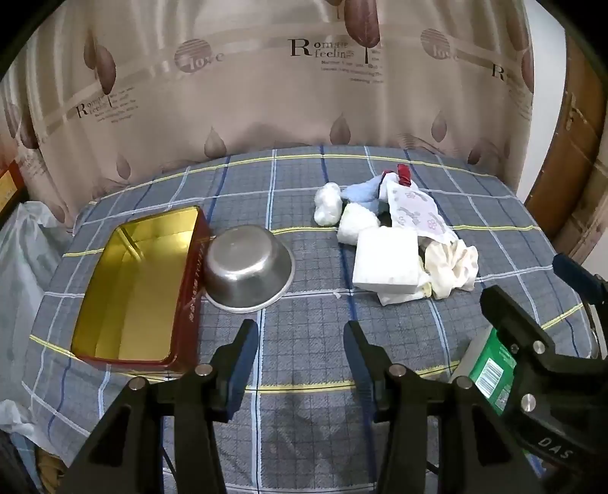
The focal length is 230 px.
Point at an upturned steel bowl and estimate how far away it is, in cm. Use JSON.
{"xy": [247, 266], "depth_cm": 24.8}
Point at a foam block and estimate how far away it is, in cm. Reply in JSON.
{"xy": [384, 258], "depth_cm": 23.4}
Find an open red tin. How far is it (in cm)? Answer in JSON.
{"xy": [190, 289], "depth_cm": 23.9}
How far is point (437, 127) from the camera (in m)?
0.44
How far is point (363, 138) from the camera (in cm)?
46.6
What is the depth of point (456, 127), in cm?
42.7
